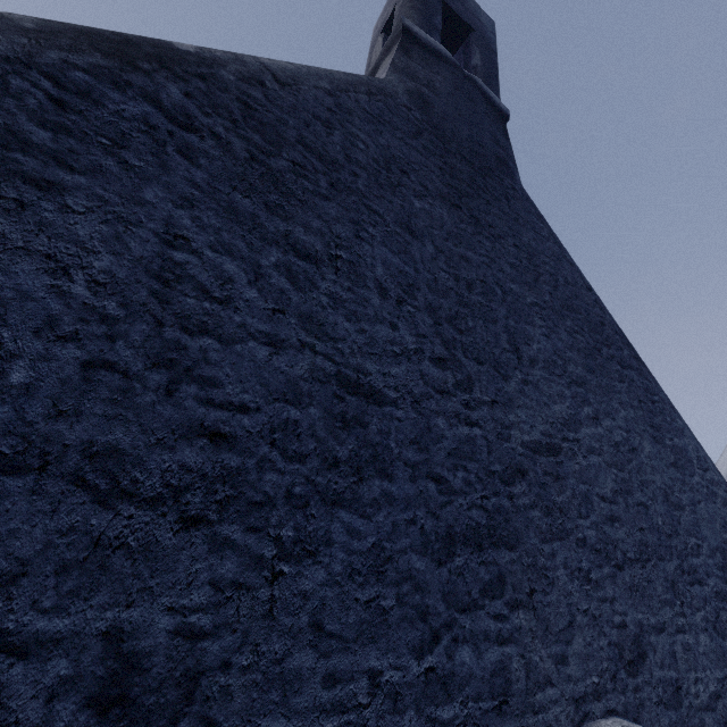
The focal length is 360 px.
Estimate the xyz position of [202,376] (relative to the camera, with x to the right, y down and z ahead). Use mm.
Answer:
(-780, 63, 1764)

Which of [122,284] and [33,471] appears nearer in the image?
[33,471]

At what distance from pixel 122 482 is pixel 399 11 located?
6.39 metres

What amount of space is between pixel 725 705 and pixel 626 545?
1.56m

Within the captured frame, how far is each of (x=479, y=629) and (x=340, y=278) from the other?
2395 mm

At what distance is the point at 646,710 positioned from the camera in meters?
2.67

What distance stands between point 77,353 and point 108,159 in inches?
40.1

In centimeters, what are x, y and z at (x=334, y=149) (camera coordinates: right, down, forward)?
(-22, -164, 279)

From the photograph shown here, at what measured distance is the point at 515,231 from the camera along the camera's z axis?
13.0 feet

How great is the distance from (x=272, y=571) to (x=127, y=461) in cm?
81

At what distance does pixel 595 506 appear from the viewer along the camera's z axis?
3125 millimetres

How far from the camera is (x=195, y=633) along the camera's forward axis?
1.47 meters

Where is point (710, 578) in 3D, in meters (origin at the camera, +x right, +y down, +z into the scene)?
(3.41, 2.12, 3.57)

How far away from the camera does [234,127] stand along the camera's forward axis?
2303 millimetres

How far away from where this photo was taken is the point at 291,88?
271 cm

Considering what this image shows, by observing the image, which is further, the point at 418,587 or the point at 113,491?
the point at 418,587

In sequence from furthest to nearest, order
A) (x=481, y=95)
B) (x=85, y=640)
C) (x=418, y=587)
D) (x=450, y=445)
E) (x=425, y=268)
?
(x=481, y=95) > (x=425, y=268) > (x=450, y=445) > (x=418, y=587) > (x=85, y=640)

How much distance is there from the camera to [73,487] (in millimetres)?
1381

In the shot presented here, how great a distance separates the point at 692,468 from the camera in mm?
4094

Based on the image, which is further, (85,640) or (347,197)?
(347,197)

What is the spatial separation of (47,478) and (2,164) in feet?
4.40

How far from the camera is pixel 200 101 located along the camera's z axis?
2213mm

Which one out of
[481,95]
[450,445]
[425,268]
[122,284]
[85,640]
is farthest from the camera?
[481,95]
